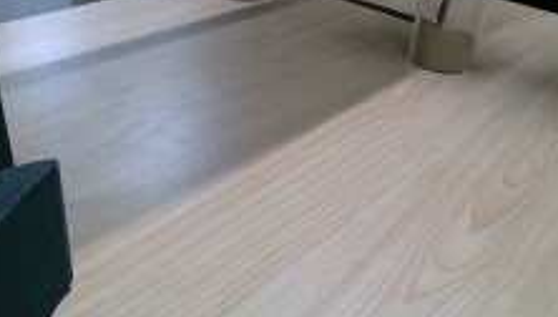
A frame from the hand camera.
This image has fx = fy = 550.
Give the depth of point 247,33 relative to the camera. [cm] 57.0
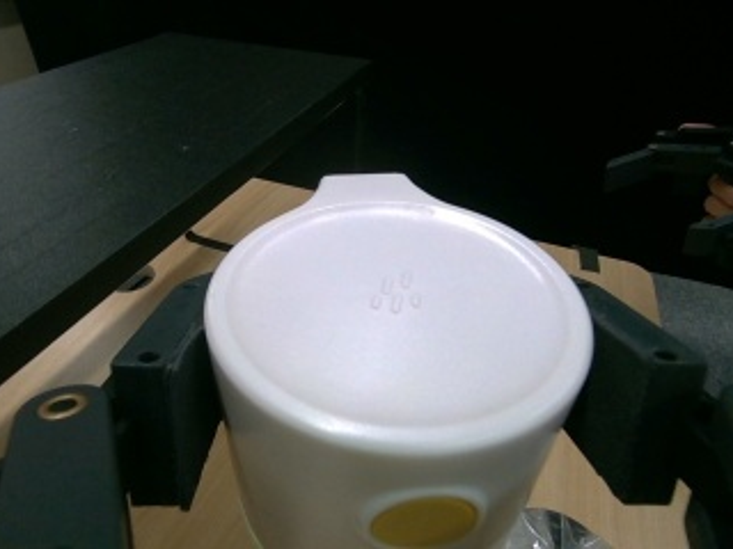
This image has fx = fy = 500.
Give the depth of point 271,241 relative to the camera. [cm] 8.7
